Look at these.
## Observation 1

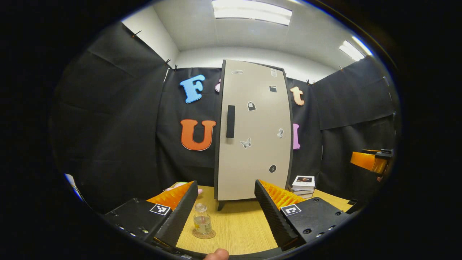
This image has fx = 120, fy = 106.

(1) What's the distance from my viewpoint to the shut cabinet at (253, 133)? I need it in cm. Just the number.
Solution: 50.3
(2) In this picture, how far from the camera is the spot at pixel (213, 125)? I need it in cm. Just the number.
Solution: 92.9
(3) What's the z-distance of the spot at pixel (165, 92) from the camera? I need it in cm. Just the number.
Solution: 94.9
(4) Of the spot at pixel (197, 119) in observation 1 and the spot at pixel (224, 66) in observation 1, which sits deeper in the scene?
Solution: spot at pixel (197, 119) in observation 1
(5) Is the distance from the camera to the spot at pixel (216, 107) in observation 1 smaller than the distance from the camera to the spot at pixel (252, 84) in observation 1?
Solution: no
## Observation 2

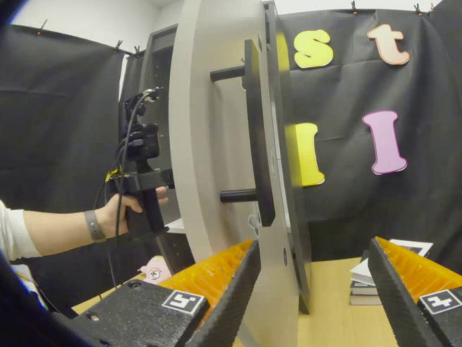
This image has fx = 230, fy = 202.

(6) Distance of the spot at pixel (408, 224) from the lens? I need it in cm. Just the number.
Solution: 82.3
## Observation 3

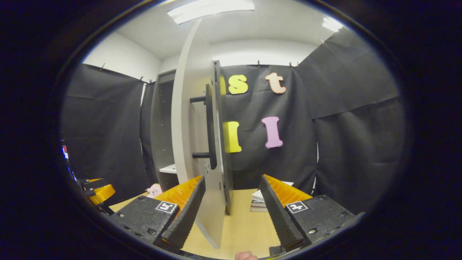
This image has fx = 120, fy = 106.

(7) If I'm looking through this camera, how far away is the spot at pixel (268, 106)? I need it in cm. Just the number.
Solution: 84.6
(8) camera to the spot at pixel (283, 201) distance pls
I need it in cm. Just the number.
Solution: 7.9
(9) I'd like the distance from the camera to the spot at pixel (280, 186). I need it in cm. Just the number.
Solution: 10.6
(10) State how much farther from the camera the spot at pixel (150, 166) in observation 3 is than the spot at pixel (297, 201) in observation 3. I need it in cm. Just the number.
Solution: 74.4
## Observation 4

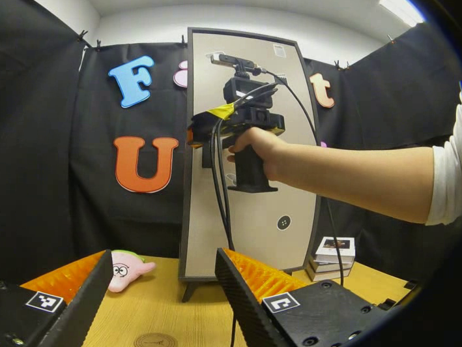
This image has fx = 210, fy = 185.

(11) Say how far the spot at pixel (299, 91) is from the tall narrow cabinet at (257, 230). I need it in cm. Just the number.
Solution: 45.9
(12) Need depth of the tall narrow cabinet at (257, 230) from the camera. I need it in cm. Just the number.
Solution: 52.0
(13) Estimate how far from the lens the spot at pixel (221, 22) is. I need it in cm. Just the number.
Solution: 144.8
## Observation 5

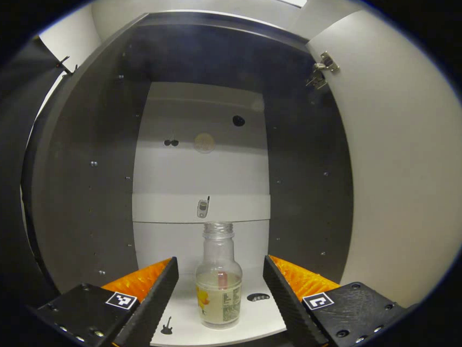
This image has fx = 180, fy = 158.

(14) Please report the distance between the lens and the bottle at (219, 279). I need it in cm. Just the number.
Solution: 16.1
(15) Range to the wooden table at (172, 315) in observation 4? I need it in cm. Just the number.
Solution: 41.9
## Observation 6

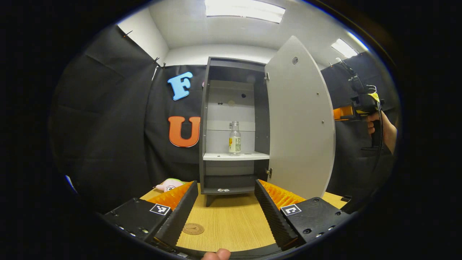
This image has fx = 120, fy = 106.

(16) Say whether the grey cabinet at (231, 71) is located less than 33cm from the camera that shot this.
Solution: no
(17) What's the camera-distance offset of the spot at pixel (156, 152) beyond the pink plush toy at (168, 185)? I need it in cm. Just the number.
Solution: 33.1
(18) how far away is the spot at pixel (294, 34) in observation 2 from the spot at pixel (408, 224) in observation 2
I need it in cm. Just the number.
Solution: 127.1
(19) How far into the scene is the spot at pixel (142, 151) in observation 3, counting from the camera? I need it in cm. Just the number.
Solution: 82.3
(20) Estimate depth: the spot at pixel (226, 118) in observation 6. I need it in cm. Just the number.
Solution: 77.7
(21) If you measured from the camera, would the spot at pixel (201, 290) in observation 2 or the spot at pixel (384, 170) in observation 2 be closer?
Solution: spot at pixel (201, 290) in observation 2
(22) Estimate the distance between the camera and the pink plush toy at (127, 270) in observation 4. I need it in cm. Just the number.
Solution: 51.4
